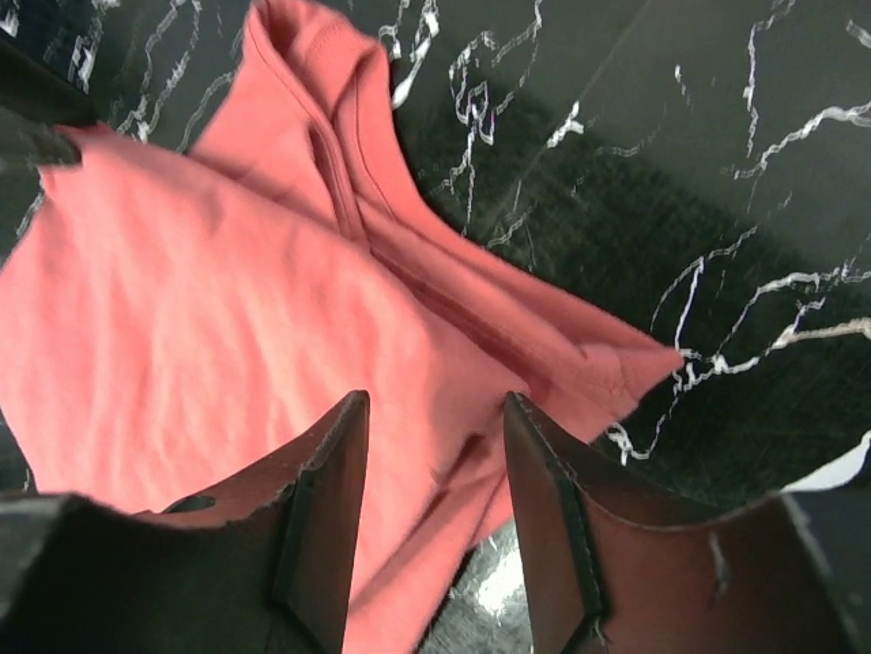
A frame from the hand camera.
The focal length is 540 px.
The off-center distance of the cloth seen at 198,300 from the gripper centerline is 8.9 centimeters to the left.
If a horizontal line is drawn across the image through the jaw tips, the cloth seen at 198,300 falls above it.
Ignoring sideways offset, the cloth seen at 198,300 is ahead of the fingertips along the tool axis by 5.6 centimeters.
